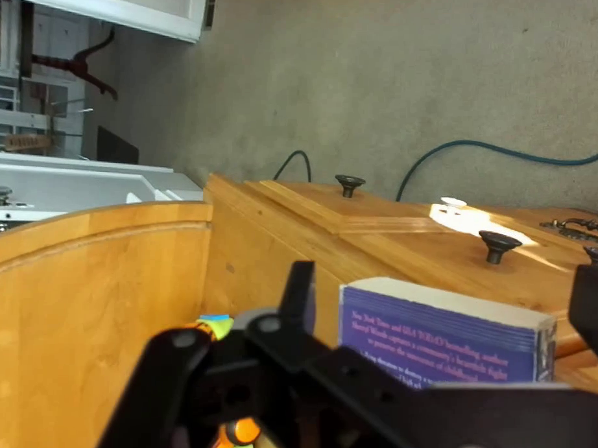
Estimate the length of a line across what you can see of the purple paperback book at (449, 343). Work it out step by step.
Real span ≈ 10.1 cm
Edges: (338, 318), (554, 367)
Span in pixels = √((554 - 338)² + (367 - 318)²) = 221 px
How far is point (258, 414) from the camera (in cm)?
11.6
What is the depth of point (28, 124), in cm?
524.5
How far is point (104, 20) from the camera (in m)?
2.590
